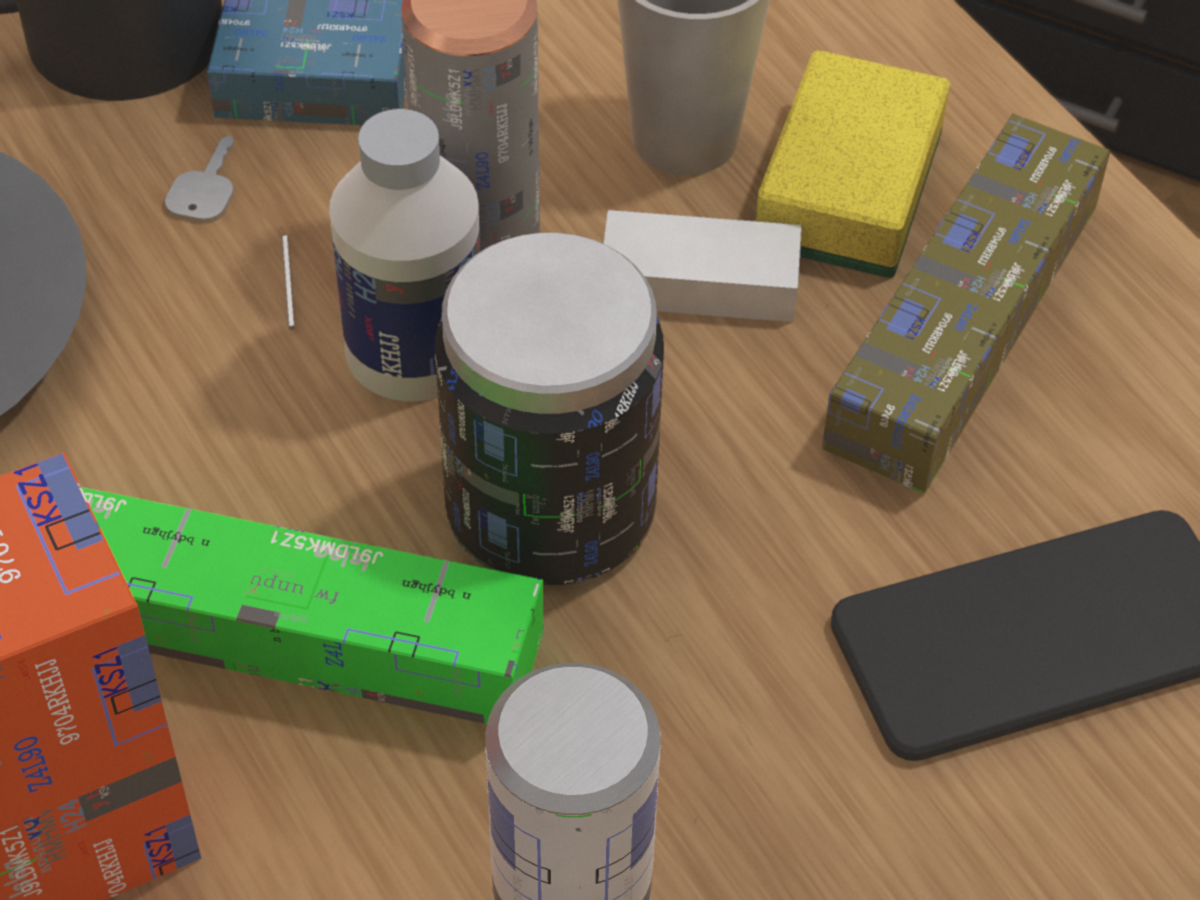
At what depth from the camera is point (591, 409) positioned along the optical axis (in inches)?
32.27

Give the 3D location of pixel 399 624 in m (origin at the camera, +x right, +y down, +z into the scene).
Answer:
(-0.072, 0.063, 0.842)

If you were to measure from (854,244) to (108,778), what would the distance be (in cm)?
40.3

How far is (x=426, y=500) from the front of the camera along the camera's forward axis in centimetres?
92.3

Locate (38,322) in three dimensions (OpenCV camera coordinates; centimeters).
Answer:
(-23.1, -5.2, 96.1)

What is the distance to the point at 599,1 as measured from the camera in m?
1.11

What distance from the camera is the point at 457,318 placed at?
0.82 metres

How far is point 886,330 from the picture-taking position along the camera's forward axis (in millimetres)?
933

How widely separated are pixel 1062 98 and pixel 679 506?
1232 millimetres

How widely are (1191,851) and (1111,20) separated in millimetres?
1258

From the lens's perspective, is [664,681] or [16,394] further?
[16,394]

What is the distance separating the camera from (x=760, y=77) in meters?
1.08

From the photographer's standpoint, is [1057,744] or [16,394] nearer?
[1057,744]

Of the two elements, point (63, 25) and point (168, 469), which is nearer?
point (168, 469)

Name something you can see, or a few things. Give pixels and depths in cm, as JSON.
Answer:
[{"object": "sponge", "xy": [854, 160], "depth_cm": 99.7}]

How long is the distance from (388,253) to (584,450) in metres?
0.12

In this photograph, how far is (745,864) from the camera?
2.708 feet

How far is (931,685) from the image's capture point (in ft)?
2.83
